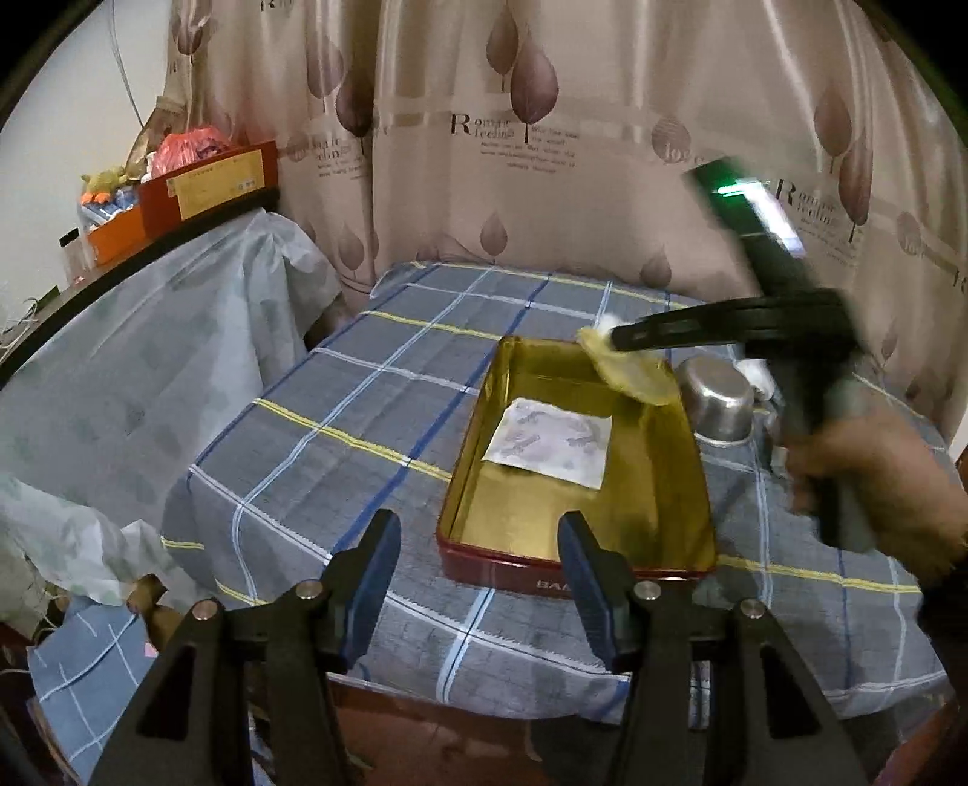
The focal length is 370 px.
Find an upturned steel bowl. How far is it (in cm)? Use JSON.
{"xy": [717, 393], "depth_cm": 31.5}
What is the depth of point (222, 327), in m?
0.65
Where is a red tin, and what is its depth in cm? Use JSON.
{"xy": [514, 575], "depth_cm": 20.6}
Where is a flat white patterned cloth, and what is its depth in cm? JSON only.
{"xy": [550, 439], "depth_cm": 30.3}
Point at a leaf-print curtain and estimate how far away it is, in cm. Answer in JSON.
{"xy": [544, 152], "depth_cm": 45.4}
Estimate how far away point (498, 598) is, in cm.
22.0
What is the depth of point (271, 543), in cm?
24.1
